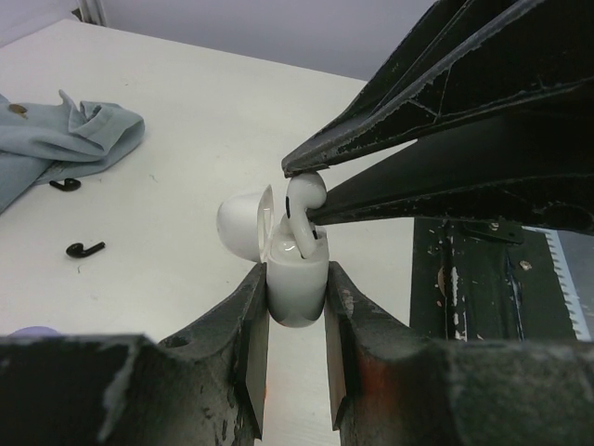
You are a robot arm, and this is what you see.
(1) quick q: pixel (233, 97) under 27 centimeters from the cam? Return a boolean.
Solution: false
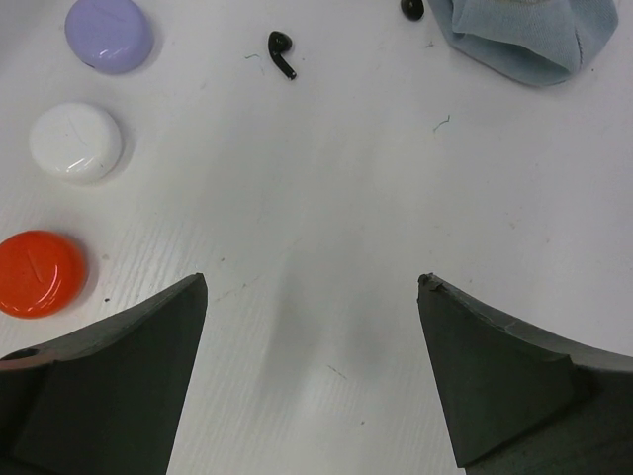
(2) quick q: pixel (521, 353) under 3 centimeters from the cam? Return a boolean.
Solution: false
